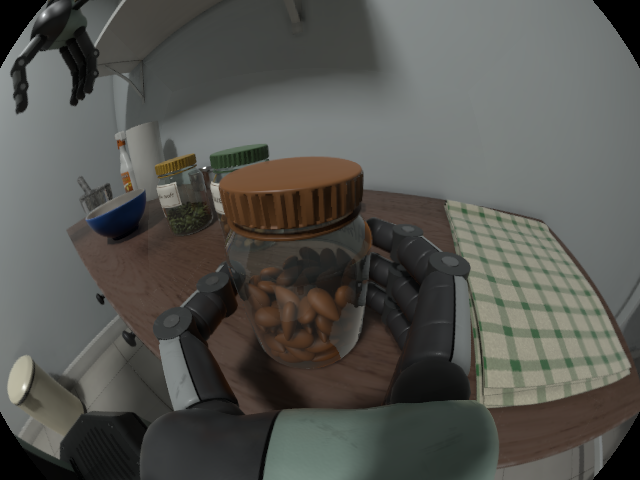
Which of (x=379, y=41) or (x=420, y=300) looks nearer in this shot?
(x=420, y=300)

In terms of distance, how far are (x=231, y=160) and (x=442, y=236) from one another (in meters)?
0.270

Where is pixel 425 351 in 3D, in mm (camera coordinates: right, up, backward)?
(24, -26, -42)

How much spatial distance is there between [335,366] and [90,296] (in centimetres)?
127.0

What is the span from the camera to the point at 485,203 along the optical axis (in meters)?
0.344

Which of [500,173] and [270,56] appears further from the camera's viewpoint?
[270,56]

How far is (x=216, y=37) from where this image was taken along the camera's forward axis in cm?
33.7

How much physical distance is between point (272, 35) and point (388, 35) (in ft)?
0.788

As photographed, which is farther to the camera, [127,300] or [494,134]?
[494,134]

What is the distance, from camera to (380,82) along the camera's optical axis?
31.2cm

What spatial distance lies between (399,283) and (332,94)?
1.278 feet

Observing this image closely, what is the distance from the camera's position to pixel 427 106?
0.304 meters

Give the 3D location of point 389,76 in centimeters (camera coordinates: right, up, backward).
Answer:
(12.4, 29.1, -30.0)

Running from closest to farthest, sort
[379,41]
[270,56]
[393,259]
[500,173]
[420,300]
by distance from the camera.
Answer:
[420,300] < [393,259] < [379,41] < [500,173] < [270,56]

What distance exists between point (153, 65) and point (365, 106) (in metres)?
0.752

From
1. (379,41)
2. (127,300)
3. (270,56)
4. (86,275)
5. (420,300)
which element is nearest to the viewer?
(420,300)

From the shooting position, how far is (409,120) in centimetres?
33.0

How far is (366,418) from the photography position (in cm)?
2.8

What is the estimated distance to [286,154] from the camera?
0.454m

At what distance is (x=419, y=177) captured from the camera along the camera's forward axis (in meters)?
0.377

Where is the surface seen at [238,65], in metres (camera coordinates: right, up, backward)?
(-0.189, 0.405, -0.370)

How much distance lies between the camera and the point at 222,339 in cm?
14.6

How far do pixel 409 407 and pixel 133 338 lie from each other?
41.8cm
